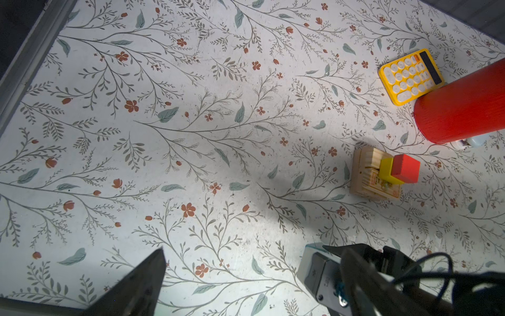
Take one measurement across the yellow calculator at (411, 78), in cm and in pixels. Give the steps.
Physical span ≈ 8.5 cm
Opposite edges: (401, 57), (420, 95)
Span in the image = √((420 - 401)² + (95 - 57)²) = 42 px
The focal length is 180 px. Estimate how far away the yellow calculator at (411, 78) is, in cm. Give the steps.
Depth = focal length · physical span / span in the image = 180 · 8.5 / 42 = 36.4 cm
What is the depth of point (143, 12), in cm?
28.7
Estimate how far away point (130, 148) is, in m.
0.250
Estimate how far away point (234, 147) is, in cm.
28.2
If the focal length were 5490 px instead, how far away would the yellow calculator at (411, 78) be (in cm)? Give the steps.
Depth = focal length · physical span / span in the image = 5490 · 8.5 / 42 = 1111.1 cm
